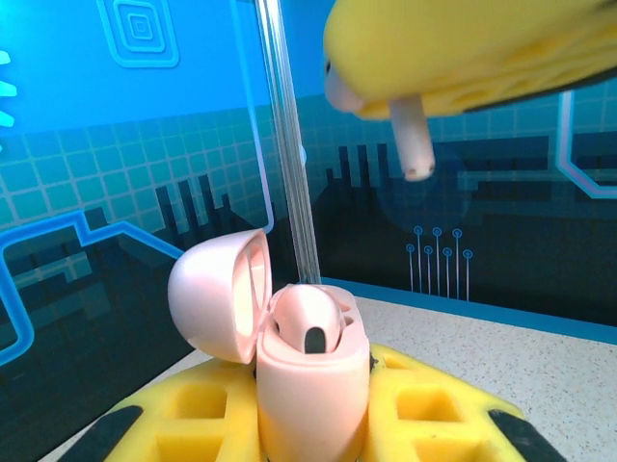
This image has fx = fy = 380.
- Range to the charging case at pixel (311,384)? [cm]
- 5.6 cm
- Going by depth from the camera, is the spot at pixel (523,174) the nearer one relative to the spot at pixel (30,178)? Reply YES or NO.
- NO
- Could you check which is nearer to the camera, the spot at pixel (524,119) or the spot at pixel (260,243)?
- the spot at pixel (260,243)
